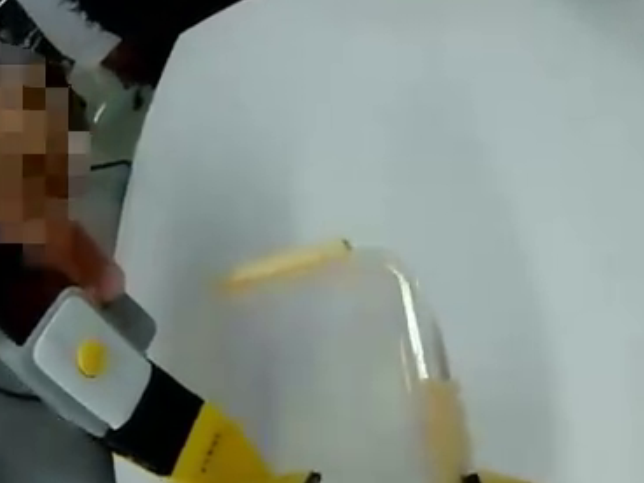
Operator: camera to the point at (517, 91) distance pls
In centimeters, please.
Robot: 23.2 cm
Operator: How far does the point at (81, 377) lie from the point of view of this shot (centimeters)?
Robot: 6.6 cm
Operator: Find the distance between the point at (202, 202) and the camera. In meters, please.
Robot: 0.297 m
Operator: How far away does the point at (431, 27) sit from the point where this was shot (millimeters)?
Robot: 293 mm
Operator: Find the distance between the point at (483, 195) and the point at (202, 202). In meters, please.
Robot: 0.215 m
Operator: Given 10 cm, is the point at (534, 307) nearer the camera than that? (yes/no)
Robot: no
